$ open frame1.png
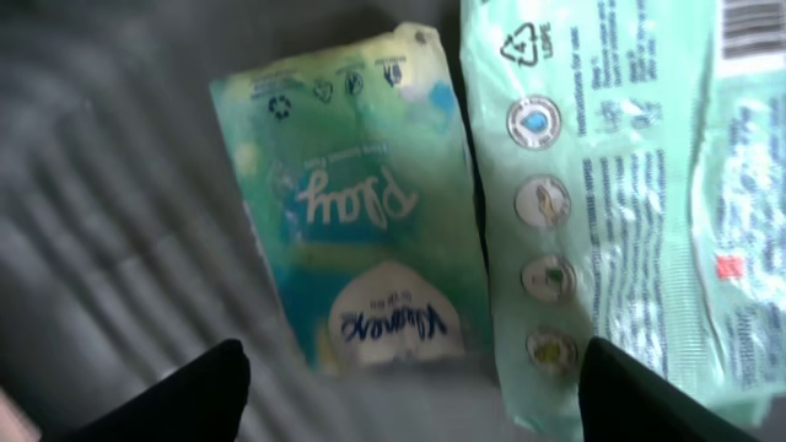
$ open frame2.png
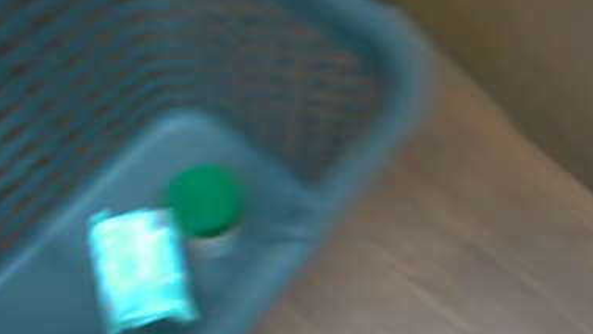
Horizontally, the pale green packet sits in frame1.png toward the right.
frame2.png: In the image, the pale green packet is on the left.
